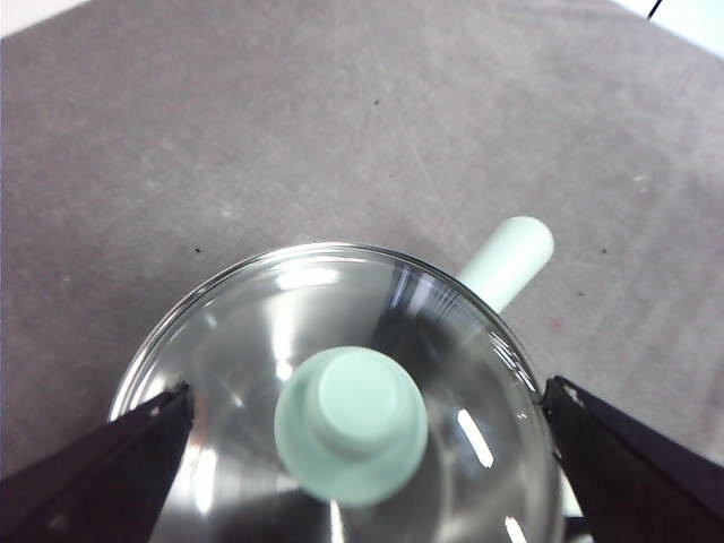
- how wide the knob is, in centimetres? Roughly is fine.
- about 5 centimeters
